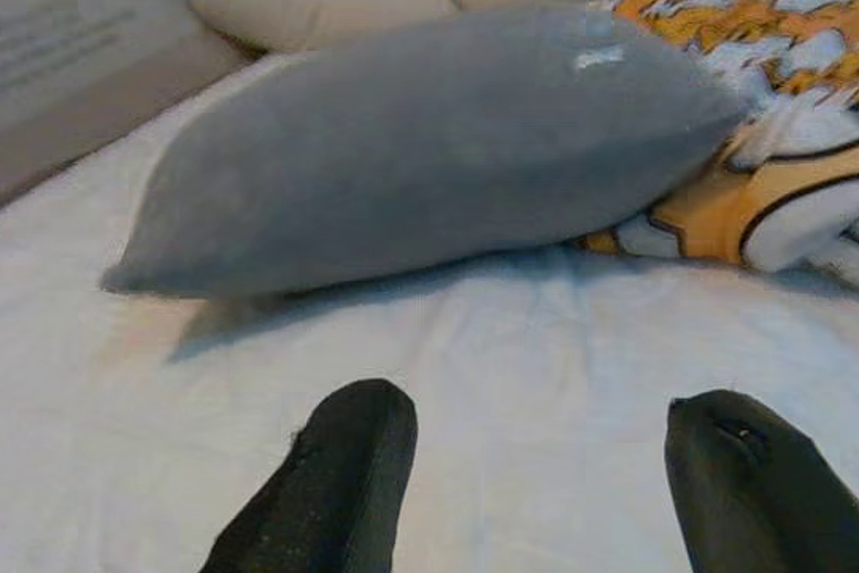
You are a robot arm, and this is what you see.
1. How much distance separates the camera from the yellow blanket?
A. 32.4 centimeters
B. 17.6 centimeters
A.
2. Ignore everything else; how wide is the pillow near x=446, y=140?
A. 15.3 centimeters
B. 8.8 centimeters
A.
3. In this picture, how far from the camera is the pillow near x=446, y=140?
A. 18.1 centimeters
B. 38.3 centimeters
B.
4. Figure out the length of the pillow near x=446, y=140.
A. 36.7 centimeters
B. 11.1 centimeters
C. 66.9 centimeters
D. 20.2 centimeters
A.
